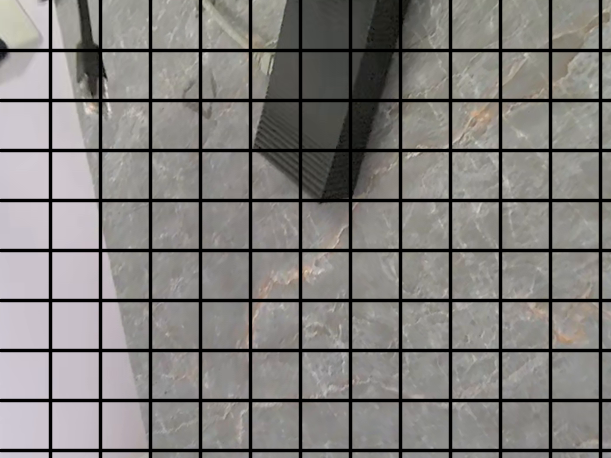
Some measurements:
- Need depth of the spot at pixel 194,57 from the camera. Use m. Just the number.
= 0.450
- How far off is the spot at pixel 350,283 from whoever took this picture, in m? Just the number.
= 0.370
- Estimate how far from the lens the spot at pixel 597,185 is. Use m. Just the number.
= 0.249
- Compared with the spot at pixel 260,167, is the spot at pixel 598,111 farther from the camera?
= no
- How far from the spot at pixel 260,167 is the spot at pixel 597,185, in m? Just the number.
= 0.228
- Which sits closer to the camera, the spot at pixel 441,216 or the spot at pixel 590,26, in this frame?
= spot at pixel 590,26
